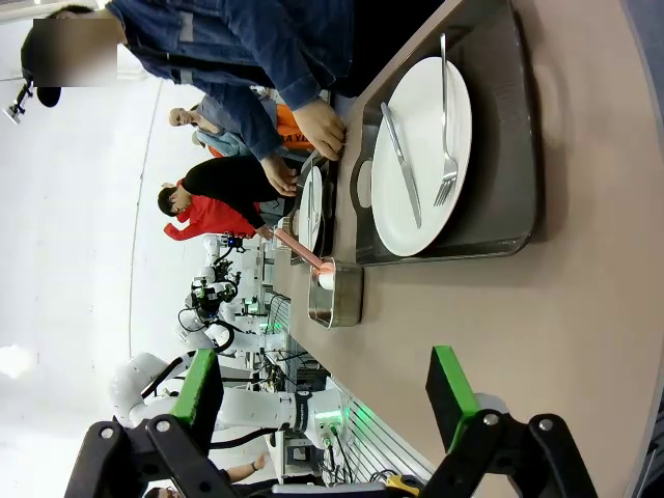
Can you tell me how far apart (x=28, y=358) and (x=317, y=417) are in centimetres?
457.6

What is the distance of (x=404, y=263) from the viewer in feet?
1.589

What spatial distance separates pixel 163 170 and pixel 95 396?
116.87 inches

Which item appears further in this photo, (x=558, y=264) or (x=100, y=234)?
(x=100, y=234)

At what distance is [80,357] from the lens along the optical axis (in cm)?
379.3

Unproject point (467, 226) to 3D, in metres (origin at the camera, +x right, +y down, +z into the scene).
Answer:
(0.139, -0.030, 0.376)

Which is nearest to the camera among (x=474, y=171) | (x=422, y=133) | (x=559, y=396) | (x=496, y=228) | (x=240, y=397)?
(x=559, y=396)

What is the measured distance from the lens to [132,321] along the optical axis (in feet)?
13.300

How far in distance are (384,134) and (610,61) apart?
14.87 inches

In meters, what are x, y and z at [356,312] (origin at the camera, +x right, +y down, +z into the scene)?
(0.039, 0.098, 0.640)

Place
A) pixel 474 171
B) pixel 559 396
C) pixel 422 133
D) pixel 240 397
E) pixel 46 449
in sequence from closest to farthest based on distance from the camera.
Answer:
pixel 559 396
pixel 474 171
pixel 422 133
pixel 240 397
pixel 46 449

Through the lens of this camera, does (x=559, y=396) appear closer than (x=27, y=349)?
Yes

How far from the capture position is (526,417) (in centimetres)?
26.6

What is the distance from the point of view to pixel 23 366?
344.7cm

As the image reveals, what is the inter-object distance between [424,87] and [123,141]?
180.76 inches

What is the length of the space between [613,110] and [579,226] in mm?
93

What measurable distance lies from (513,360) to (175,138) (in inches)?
185.11

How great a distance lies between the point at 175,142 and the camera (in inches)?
166.11

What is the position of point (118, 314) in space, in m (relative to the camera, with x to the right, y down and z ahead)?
(-2.581, 0.715, 3.997)

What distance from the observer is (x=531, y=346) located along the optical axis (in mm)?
278

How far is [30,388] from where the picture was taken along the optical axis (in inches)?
136.69

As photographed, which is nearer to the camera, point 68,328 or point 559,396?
point 559,396

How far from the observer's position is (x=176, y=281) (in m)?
4.254
